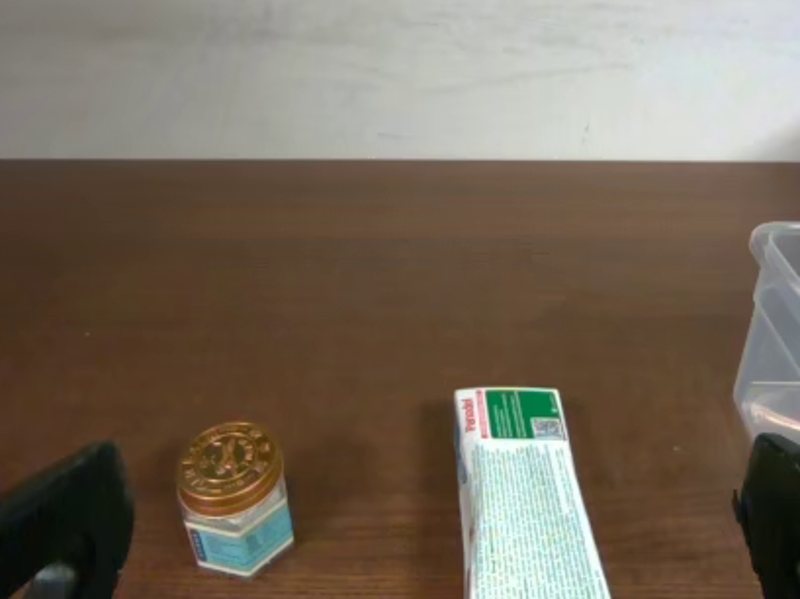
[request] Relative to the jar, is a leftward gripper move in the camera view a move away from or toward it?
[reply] toward
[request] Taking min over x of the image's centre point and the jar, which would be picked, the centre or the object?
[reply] the object
